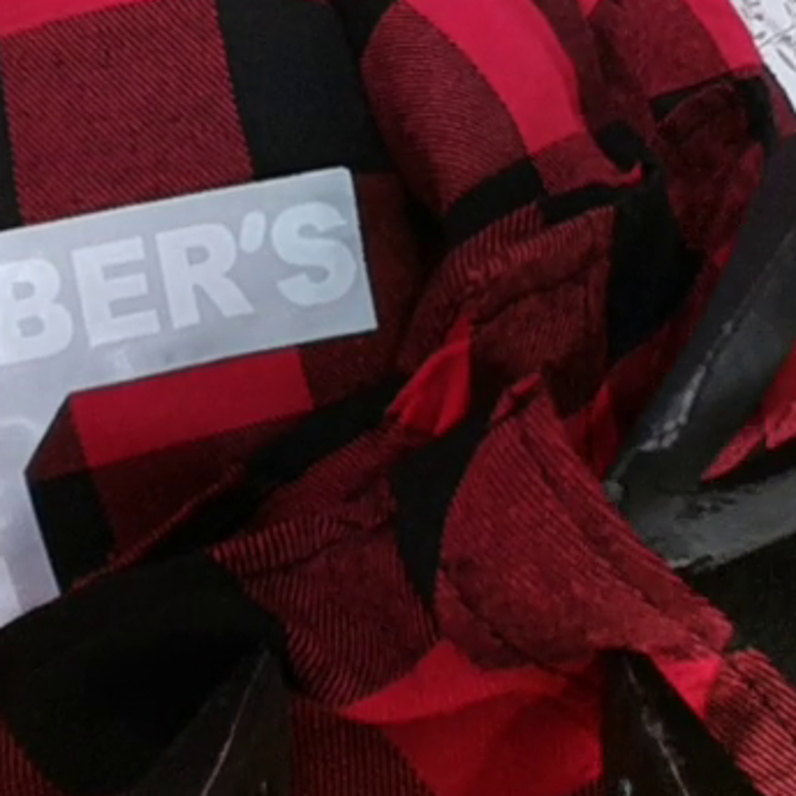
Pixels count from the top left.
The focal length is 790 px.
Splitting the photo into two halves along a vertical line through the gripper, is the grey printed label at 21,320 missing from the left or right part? Right
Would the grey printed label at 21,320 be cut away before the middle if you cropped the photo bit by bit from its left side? Yes
